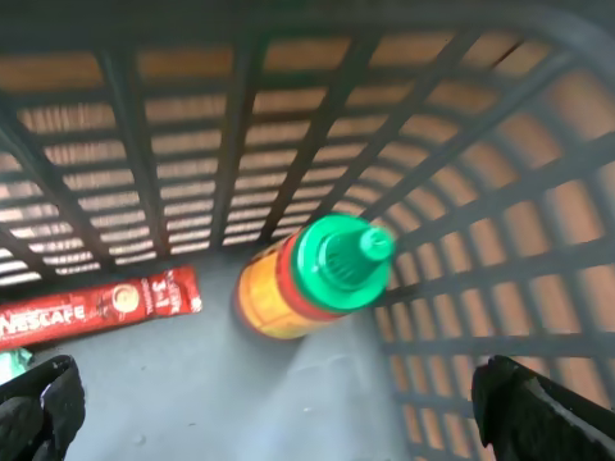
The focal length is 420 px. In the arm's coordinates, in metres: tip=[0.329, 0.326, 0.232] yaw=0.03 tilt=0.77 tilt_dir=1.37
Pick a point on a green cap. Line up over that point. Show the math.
Green cap: at (314, 277)
Spot straight below the gripper: (216, 361)
Offset right in the image ~ 0.026 m
Offset up in the image ~ 0.034 m
Image right, in the arm's axes = (cos(yaw), sin(yaw)) = (cos(0.03), sin(0.03)) = (1.000, 0.030)
Image up, in the arm's axes = (-sin(yaw), cos(yaw)) = (-0.030, 1.000)
Move = offset right * image right + offset up * image up = 0.026 * (1.000, 0.030) + 0.034 * (-0.030, 1.000) = (0.025, 0.035) m
New position = tip + move = (0.329, 0.326) + (0.025, 0.035) = (0.354, 0.361) m
Length of the move = sqrt(0.025**2 + 0.035**2) = 0.043 m
Lined up to begin with (within 0.02 m)? 0.043 >= 0.02, so no
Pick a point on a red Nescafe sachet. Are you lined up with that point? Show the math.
Red Nescafe sachet: at (65, 318)
Spot straight below the gripper: (216, 361)
Offset right in the image ~ -0.094 m
Offset up in the image ~ 0.025 m
Image right, in the arm's axes = (cos(yaw), sin(yaw)) = (cos(0.03), sin(0.03)) = (1.000, 0.030)
Image up, in the arm's axes = (-sin(yaw), cos(yaw)) = (-0.030, 1.000)
Move = offset right * image right + offset up * image up = -0.094 * (1.000, 0.030) + 0.025 * (-0.030, 1.000) = (-0.095, 0.022) m
New position = tip + move = (0.329, 0.326) + (-0.095, 0.022) = (0.234, 0.348) m
Length of the move = sqrt((-0.095)**2 + 0.022**2) = 0.098 m
Lined up (within 0.02 m)? 0.098 >= 0.02, so no
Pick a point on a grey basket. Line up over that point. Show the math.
Grey basket: at (475, 153)
Spot straight below the gripper: (216, 361)
Offset right in the image ~ 0.096 m
Offset up in the image ~ 0.089 m
Image right, in the arm's axes = (cos(yaw), sin(yaw)) = (cos(0.03), sin(0.03)) = (1.000, 0.030)
Image up, in the arm's axes = (-sin(yaw), cos(yaw)) = (-0.030, 1.000)
Move = offset right * image right + offset up * image up = 0.096 * (1.000, 0.030) + 0.089 * (-0.030, 1.000) = (0.093, 0.092) m
New position = tip + move = (0.329, 0.326) + (0.093, 0.092) = (0.422, 0.418) m
Length of the move = sqrt(0.093**2 + 0.092**2) = 0.131 m
Lined up to begin with (within 0.02 m)? 0.131 >= 0.02, so no
